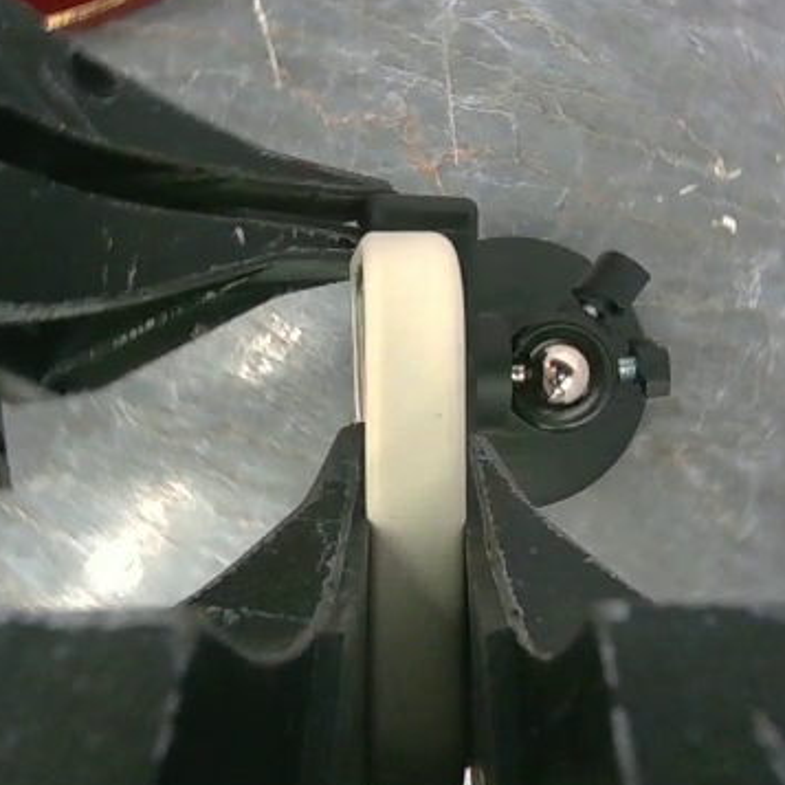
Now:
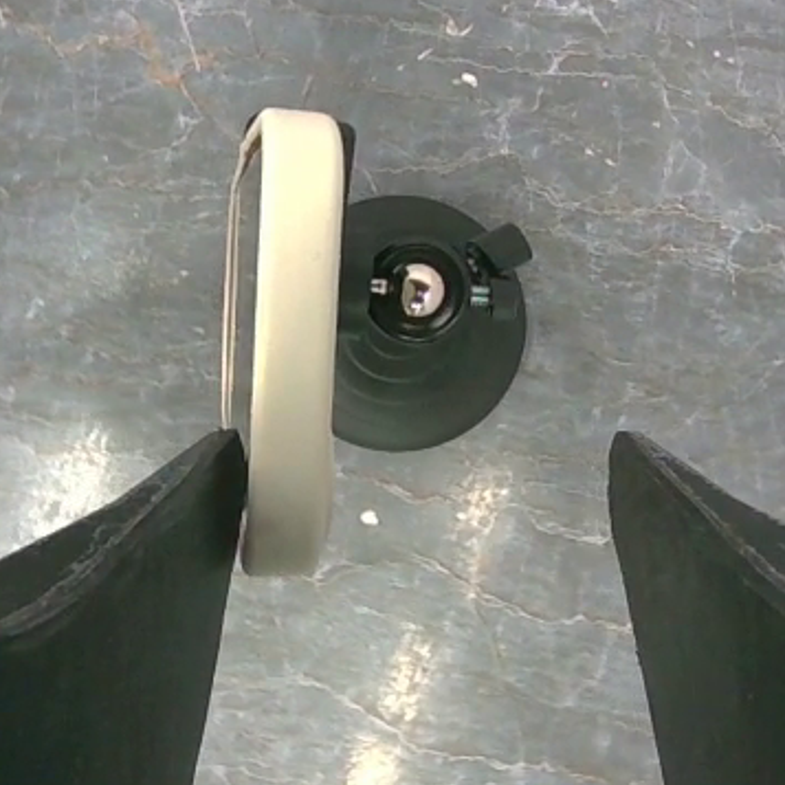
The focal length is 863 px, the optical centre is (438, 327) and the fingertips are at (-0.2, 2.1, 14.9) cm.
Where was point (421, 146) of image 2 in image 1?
[665, 282]
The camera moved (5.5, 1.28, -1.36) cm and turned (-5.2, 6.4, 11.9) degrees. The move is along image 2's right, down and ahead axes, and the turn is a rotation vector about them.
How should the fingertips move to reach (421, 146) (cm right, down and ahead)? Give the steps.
In image 1: (665, 282)
Lens distortion: small
Without the rotation = (665, 282) rotated by (5.2, -6.4, -11.9) degrees = (545, 170)
Disparity in x = 545 - 421 = 124 px
Pixels from centre = 545 - 438 = 107 px
Depth = (focal length × move right - pixels from centre × move ahead) / disparity = (863 × 5.5 - 107 × (-1.36)) / 124 = (4746.5 - (-145.52)) / 124 = 4892.02 / 124 = 39.5 cm
Right of the camera = (x - centre x) × depth / focal length = (421 - 438) × 39.5 / 863 = -0.8 cm
Down from the camera = (y - centre y) × depth / focal length = (146 - 327) × 39.5 / 863 = -8.3 cm
Offset = (right, down, depth) - fingertips = (-0.8, -8.3, 39.5) - (-0.2, 2.1, 14.9) = (-0.6, -10.4, 24.6) cm
If I closed now, would that point be between the fingertips? no
